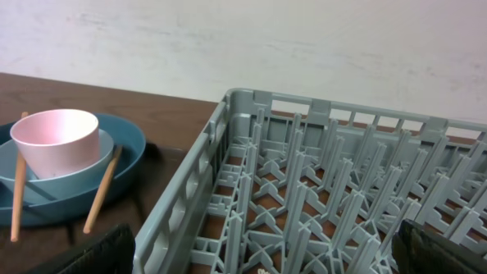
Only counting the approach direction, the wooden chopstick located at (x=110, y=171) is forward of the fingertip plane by 17.4 cm.
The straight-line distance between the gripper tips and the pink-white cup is 31.0 cm.
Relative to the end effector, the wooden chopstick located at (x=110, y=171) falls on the left.
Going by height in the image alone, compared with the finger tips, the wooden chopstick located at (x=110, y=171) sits higher.
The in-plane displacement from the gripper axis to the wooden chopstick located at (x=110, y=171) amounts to 16.2 cm to the left and 7.1 cm down.
